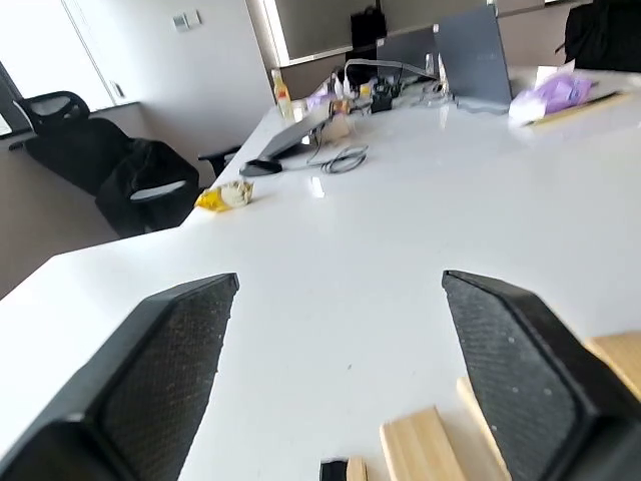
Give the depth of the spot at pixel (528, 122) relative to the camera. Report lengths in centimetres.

62.9cm

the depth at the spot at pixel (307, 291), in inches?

12.4in

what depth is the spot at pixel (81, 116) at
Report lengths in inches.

52.9in

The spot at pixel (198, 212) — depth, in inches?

22.6in

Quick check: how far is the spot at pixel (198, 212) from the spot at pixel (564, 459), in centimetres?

61.2cm

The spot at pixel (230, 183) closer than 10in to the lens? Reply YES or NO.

NO

